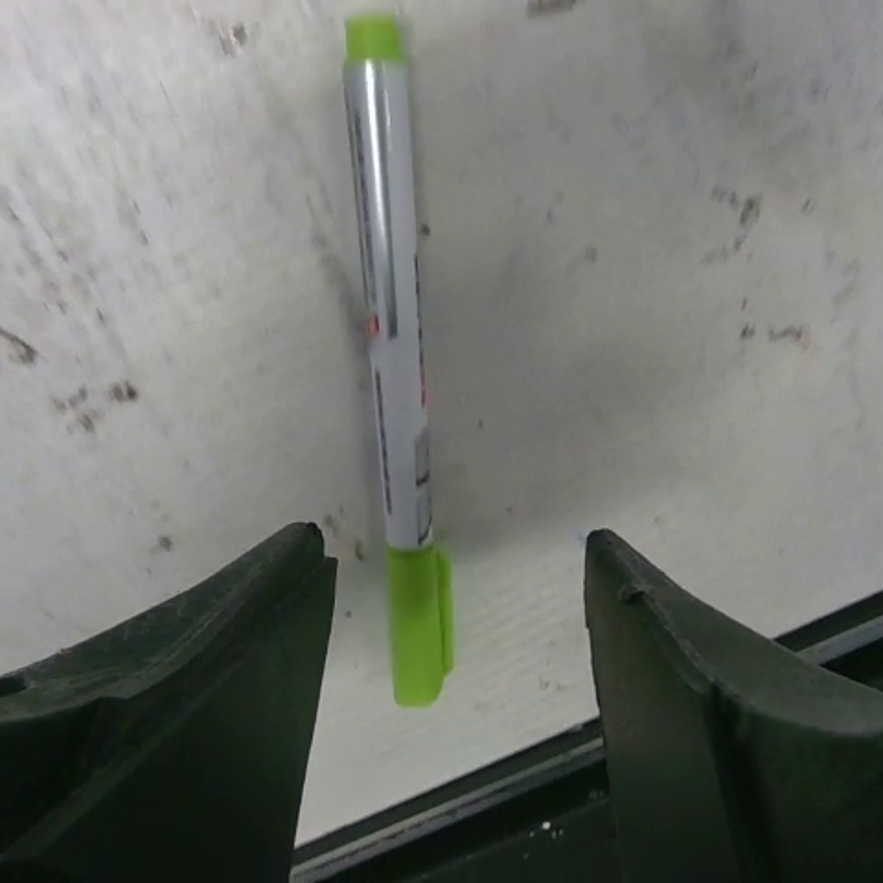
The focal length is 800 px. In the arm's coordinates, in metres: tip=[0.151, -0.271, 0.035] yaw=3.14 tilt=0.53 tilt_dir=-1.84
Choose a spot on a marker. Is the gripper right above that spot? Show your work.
Marker: pixel (372, 65)
Spot straight below the gripper: (438, 484)
Offset right in the picture ≈ -0.011 m
Offset up in the picture ≈ 0.082 m
Picture right, in the arm's axes = (cos(yaw), sin(yaw)) = (cos(3.14), sin(3.14)) = (-1.000, 0.002)
Picture up, in the arm's axes = (-sin(yaw), cos(yaw)) = (-0.002, -1.000)
Move = offset right * picture right + offset up * picture up = -0.011 * (-1.000, 0.002) + 0.082 * (-0.002, -1.000) = (0.011, -0.082) m
Goal = tip + move = (0.151, -0.271) + (0.011, -0.082) = (0.162, -0.353) m
Length of the move = sqrt(0.011^2 + (-0.082)^2) = 0.083 m
Lined up (within 0.02 m)? 0.083 >= 0.02, so no
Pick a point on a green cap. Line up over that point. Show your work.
Green cap: pixel (416, 565)
Spot straight below the gripper: (438, 484)
Offset right in the picture ≈ -0.006 m
Offset up in the picture ≈ -0.017 m
Picture right, in the arm's axes = (cos(yaw), sin(yaw)) = (cos(3.14), sin(3.14)) = (-1.000, 0.002)
Picture up, in the arm's axes = (-sin(yaw), cos(yaw)) = (-0.002, -1.000)
Move = offset right * picture right + offset up * picture up = -0.006 * (-1.000, 0.002) + (-0.017) * (-0.002, -1.000) = (0.006, 0.017) m
Goal = tip + move = (0.151, -0.271) + (0.006, 0.017) = (0.157, -0.254) m
Length of the move = sqrt(0.006^2 + 0.017^2) = 0.018 m
Already lined up (within 0.02 m)? 0.018 < 0.02, so yes
